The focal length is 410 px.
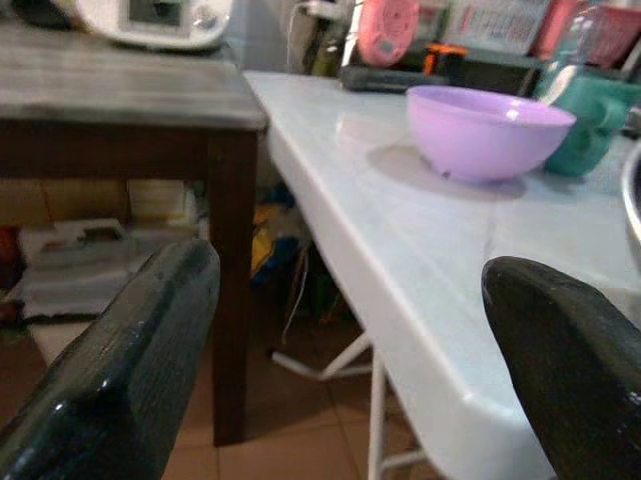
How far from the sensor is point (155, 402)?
65 mm

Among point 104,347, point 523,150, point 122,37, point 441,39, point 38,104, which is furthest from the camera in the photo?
point 441,39

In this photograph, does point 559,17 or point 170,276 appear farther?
point 559,17

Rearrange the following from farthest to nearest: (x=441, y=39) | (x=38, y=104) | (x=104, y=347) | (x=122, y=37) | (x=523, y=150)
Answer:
(x=441, y=39) → (x=122, y=37) → (x=38, y=104) → (x=523, y=150) → (x=104, y=347)

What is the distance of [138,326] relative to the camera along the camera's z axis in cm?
6.3

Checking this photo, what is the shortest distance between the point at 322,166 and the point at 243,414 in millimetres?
617

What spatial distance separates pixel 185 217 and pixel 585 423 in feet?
3.423

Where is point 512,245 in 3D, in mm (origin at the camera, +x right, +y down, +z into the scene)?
(122, 4, 264)

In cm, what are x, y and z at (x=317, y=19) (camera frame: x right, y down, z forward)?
(-1.5, -49.1, 90.2)

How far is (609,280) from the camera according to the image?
237mm

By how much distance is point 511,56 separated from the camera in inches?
34.34

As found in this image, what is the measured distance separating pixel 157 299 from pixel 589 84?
418 mm

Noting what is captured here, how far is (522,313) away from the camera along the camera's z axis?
83 mm

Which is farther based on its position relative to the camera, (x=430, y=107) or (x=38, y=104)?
(x=38, y=104)

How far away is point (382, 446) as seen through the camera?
2.323ft

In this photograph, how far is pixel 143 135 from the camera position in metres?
0.446

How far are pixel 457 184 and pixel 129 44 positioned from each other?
68.7cm

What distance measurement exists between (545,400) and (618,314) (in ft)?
0.066

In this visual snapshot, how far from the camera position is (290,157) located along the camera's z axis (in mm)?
385

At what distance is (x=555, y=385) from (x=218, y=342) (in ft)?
2.143

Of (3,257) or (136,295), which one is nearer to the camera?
(136,295)

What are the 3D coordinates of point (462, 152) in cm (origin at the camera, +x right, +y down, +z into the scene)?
(11.1, -7.0, 32.8)

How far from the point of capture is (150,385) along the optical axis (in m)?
0.063
